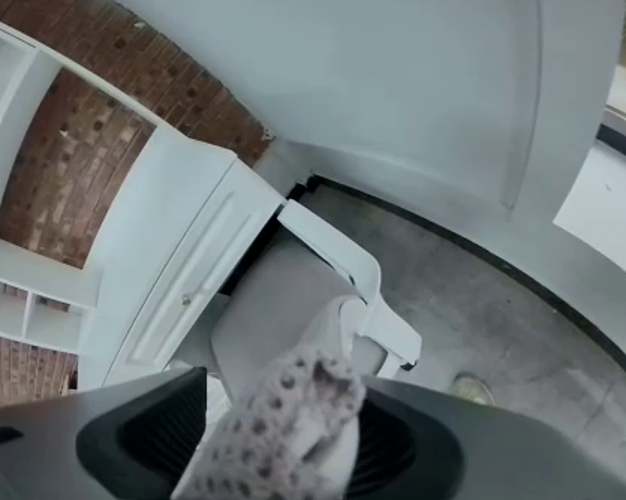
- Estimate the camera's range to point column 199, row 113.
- I'd say 80cm.
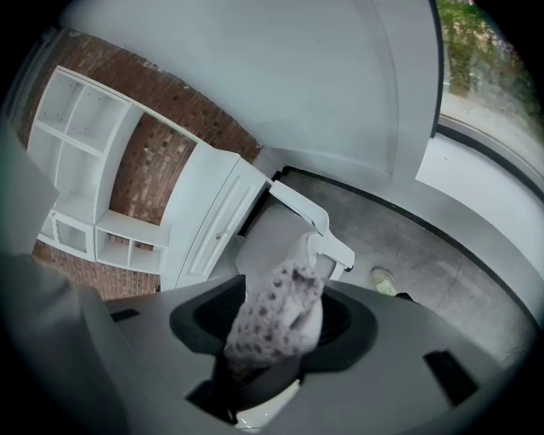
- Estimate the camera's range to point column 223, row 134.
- I'd say 85cm.
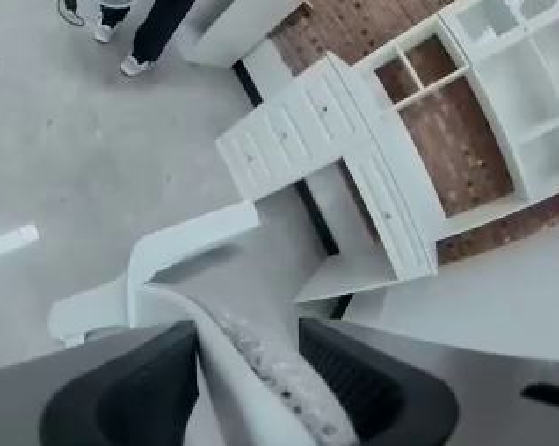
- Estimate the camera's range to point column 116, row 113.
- I'd say 90cm.
